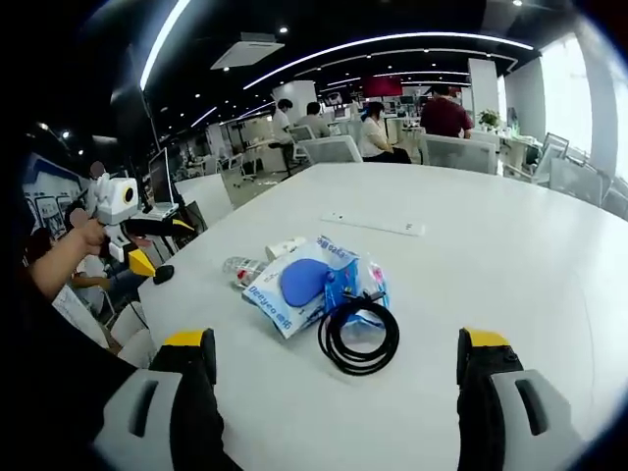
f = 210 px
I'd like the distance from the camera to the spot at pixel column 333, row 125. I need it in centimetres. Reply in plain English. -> Roughly 327.1 cm.
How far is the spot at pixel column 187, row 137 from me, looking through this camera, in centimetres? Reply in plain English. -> 453.0 cm.
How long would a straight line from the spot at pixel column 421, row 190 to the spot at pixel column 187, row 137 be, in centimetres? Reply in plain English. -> Roughly 664.4 cm in a straight line.
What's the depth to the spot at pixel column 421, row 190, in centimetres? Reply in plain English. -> 68.8 cm.
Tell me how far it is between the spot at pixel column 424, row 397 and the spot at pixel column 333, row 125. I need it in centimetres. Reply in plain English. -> About 380.2 cm apart.
